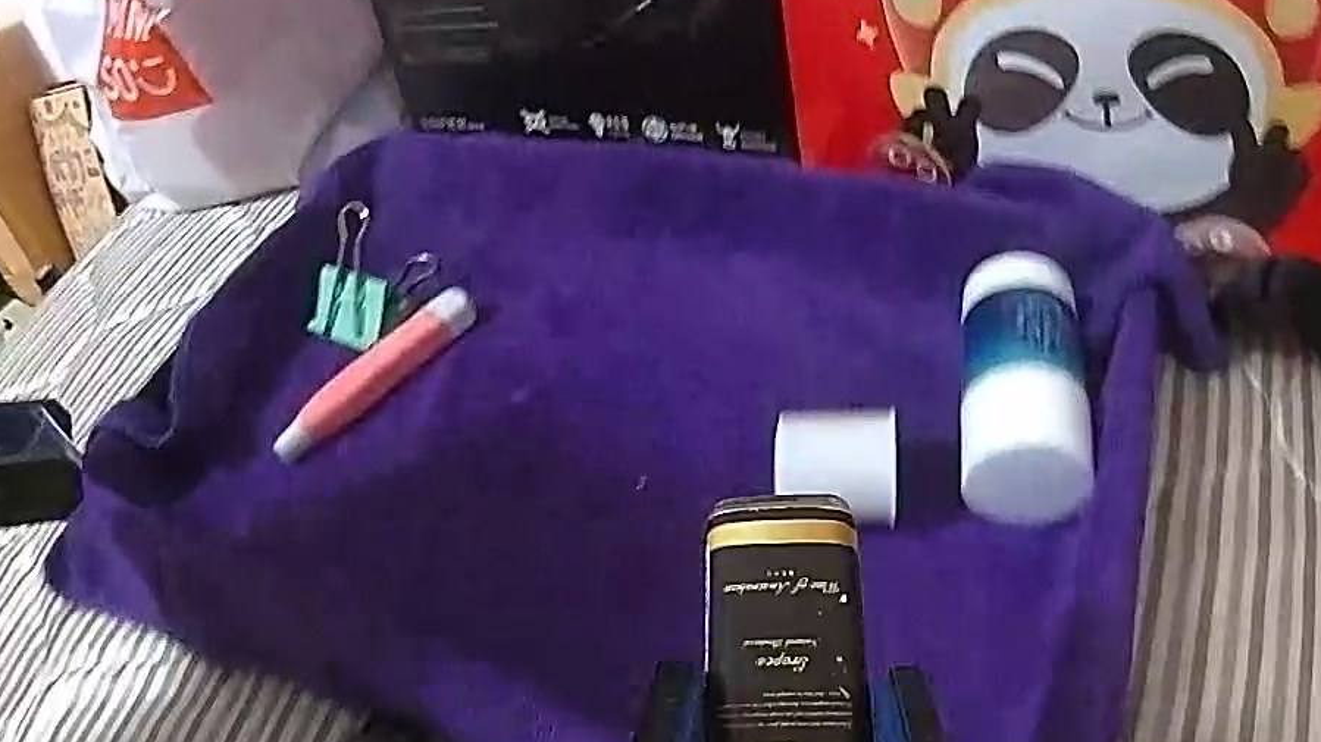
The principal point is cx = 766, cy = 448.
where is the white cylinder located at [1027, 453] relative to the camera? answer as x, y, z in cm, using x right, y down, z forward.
(6.0, -0.1, 22.0)
